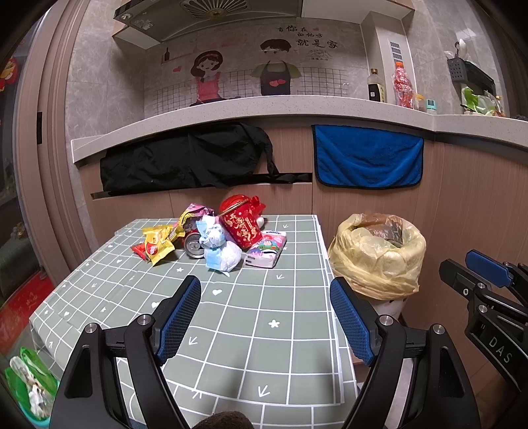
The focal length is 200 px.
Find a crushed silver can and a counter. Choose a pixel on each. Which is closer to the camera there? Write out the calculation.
Crushed silver can: at (194, 245), depth ≈ 38.6 cm
Counter: at (250, 316), depth ≈ 25.7 cm
Comparison: 25.7 < 38.6
Answer: counter
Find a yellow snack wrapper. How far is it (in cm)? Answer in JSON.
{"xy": [157, 244], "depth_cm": 38.5}
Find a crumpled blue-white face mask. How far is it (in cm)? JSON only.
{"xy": [219, 250], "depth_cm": 34.7}
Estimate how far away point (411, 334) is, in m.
0.061
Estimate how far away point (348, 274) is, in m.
0.408
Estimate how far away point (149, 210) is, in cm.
62.4
